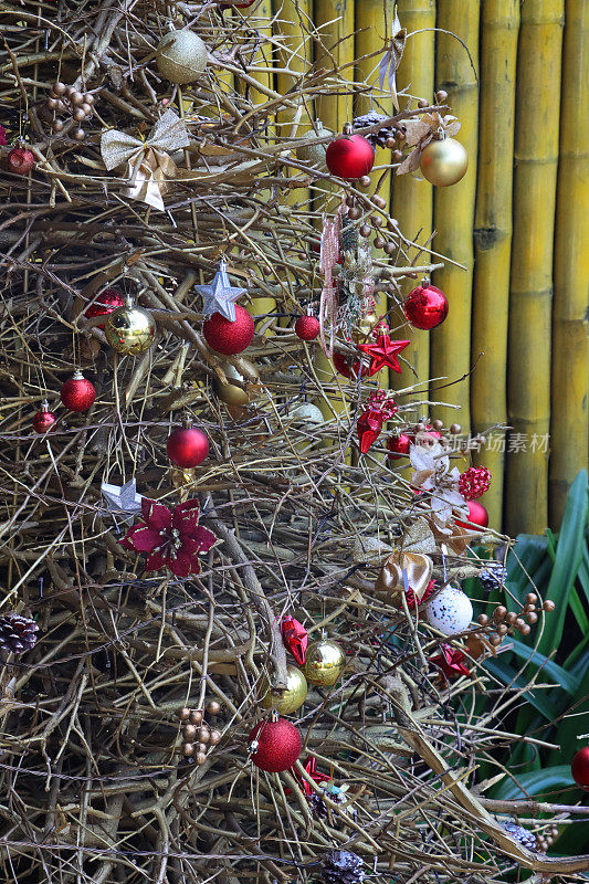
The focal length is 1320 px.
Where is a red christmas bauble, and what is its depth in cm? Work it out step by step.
Location: (275, 745)
Endpoints: (273, 772), (279, 718)
Span in the image = √((279 - 273)² + (772 - 718)²) = 54 px
Actual span ≈ 7.0 cm
Distance = focal length × actual span / span in the image = 1320 × 7.0 / 54 = 171.1 cm
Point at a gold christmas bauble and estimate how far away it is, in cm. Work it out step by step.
Location: (181, 56)
Endpoints: (180, 85), (181, 31)
Span in the image = √((181 - 180)² + (85 - 31)²) = 54 px
Actual span ≈ 7.4 cm
Distance = focal length × actual span / span in the image = 1320 × 7.4 / 54 = 180.9 cm
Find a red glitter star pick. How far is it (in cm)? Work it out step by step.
Location: (384, 353)
Endpoints: (366, 355), (408, 346)
Span in the image = √((408 - 366)² + (355 - 346)²) = 43 px
Actual span ≈ 6.7 cm
Distance = focal length × actual span / span in the image = 1320 × 6.7 / 43 = 205.7 cm
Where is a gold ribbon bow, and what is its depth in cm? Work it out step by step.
Location: (146, 157)
Endpoints: (124, 192), (176, 114)
Span in the image = √((176 - 124)² + (192 - 114)²) = 94 px
Actual span ≈ 12.4 cm
Distance = focal length × actual span / span in the image = 1320 × 12.4 / 94 = 174.1 cm
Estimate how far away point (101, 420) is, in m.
1.93
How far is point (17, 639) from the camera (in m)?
1.73
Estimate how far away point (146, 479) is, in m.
1.99
